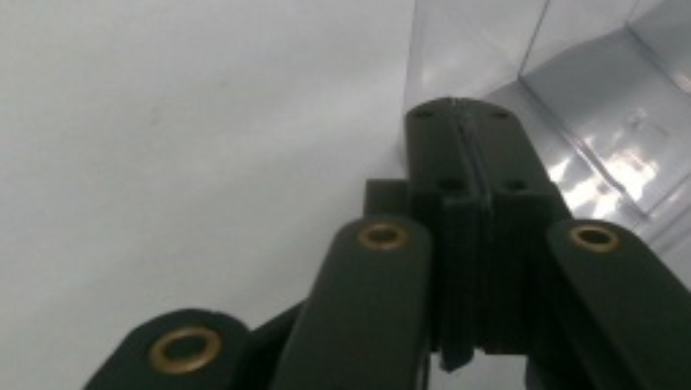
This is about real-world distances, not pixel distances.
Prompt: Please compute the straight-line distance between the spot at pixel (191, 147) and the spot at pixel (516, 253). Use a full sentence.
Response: A straight line from the spot at pixel (191, 147) to the spot at pixel (516, 253) would be 9.0 cm long.

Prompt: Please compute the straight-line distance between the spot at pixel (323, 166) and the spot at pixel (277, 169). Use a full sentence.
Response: A straight line from the spot at pixel (323, 166) to the spot at pixel (277, 169) would be 1.1 cm long.

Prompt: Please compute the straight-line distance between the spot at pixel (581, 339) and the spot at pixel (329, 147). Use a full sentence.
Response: A straight line from the spot at pixel (581, 339) to the spot at pixel (329, 147) would be 9.2 cm long.

